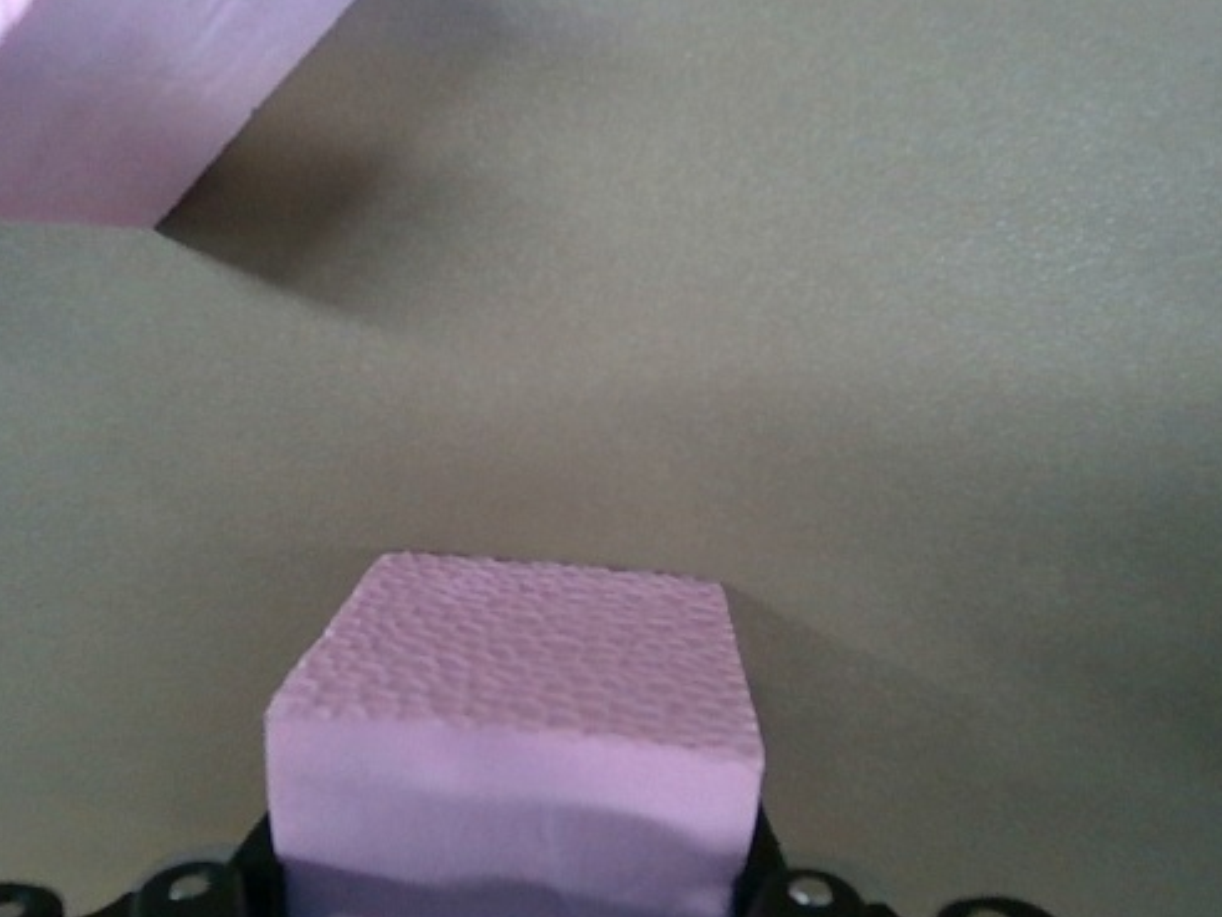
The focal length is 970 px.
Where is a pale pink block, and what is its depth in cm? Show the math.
Pixel: (515, 746)
Opposite edges: (271, 802), (756, 802)
Size in pixels = 756 - 271 = 485 px
Real size ≈ 5.8 cm
Distance from the camera = focal length · real size / size in pixels = 970 · 5.8 / 485 = 11.6 cm
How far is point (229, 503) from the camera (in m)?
0.170
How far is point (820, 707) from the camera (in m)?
0.174
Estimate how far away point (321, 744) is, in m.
0.113
